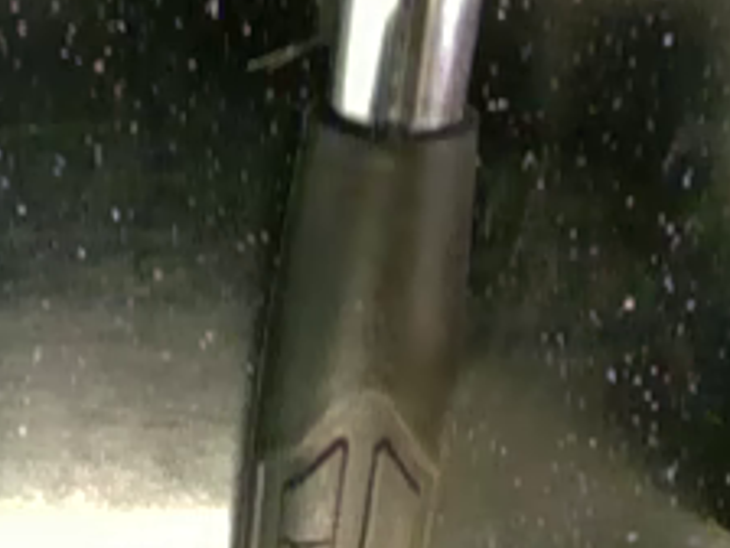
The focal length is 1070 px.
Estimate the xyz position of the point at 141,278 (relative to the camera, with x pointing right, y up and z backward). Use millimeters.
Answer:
(-20, 0, -92)

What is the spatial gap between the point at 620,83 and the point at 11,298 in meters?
0.055

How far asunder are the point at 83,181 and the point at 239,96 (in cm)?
1.5

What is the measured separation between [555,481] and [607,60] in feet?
0.134

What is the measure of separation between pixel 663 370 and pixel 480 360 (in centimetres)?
1.7

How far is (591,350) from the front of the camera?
0.327ft

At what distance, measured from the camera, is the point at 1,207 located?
0.289ft

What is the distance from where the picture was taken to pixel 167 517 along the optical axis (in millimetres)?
104

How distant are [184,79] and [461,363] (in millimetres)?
36

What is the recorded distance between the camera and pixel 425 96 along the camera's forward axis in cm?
7.9

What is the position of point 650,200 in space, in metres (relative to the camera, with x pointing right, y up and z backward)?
(0.024, 0.007, -0.094)

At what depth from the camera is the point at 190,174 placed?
0.089m

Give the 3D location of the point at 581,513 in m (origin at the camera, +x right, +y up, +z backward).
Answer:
(0.021, -0.023, -0.107)

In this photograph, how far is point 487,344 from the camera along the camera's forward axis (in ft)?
0.322

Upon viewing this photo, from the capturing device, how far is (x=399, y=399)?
0.087 m

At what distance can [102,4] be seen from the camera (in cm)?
8.2

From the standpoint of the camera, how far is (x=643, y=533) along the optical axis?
4.30 inches
